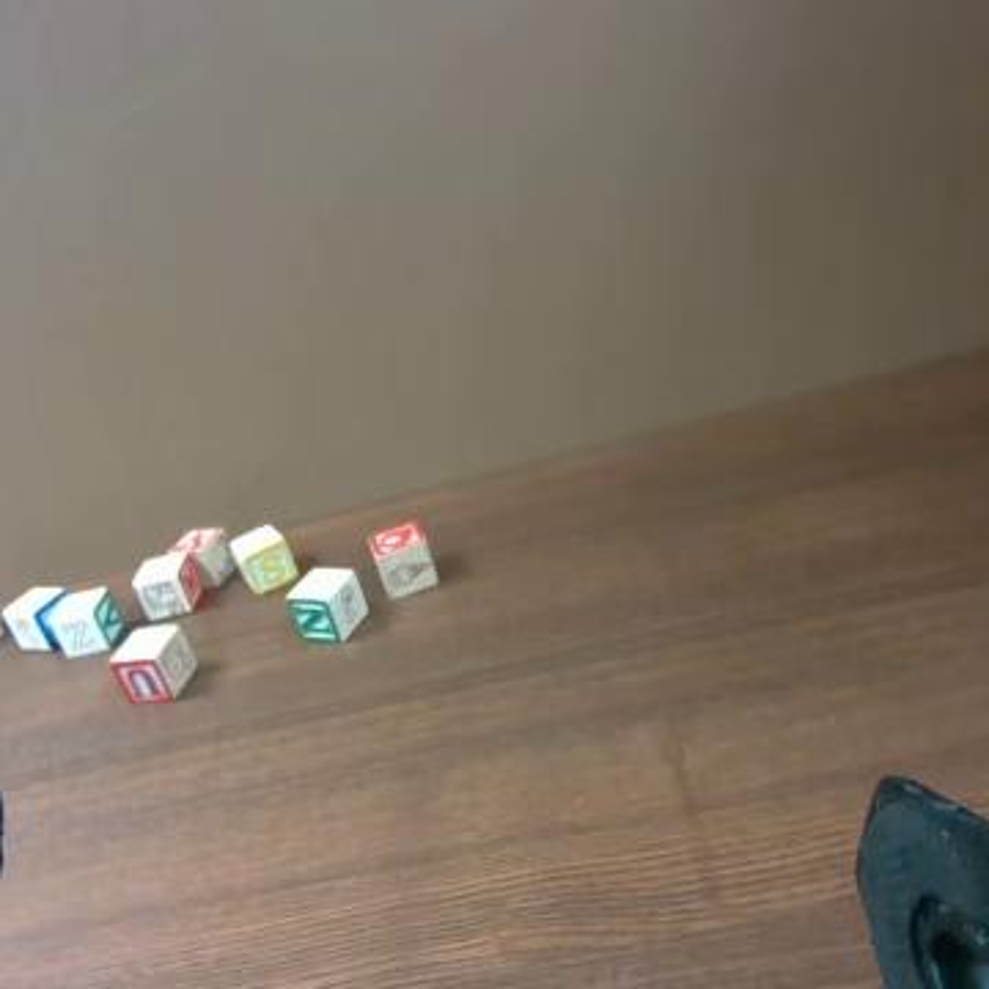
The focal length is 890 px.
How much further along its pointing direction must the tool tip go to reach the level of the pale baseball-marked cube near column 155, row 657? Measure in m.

~0.316 m

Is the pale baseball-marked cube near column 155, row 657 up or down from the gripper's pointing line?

Down

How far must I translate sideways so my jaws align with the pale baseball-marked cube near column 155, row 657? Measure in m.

Left 0.147 m

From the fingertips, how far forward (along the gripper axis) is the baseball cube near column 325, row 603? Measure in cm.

~33.5 cm

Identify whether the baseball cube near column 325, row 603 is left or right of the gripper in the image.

Left

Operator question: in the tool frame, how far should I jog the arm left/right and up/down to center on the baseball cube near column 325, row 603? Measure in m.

Left 0.059 m, then down 0.179 m

